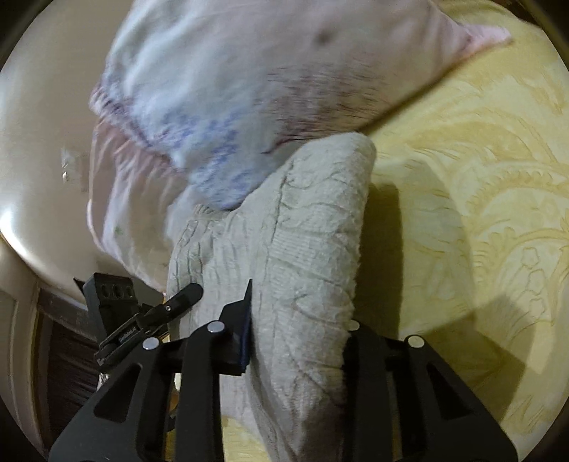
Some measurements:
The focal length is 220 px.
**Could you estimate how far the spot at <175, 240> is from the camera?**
15.4 in.

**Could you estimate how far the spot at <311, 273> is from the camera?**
3.6 in.

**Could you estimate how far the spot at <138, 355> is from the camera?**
2.3 in.

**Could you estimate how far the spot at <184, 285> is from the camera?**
8.3 in.

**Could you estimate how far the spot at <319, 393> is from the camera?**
2.4 in.

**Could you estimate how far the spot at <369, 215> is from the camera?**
6.4 in.

